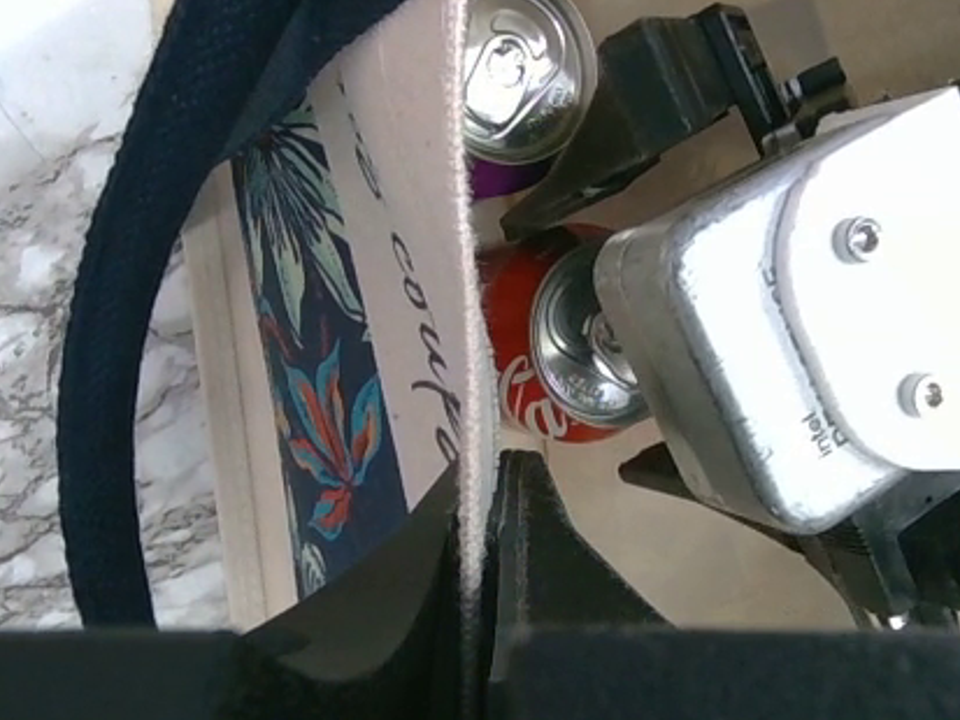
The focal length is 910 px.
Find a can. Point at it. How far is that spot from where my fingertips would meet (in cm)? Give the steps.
Where the fingertips would meet: pixel (494, 471), depth ≈ 14.9 cm
Can: pixel (568, 386), depth ≈ 25.4 cm
Forward = object depth - fingertip depth = 25.4 - 14.9 = 10.5 cm
Right of the fingertips ≈ 1.5 cm
Down from the fingertips ≈ -1.1 cm
Straight-line distance = √(forward² + right² + down²) = √(10.5² + 1.5² + (-1.1)²) = 10.7 cm
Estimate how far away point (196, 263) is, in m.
0.304
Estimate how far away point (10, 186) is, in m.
0.289
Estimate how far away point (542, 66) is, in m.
0.250
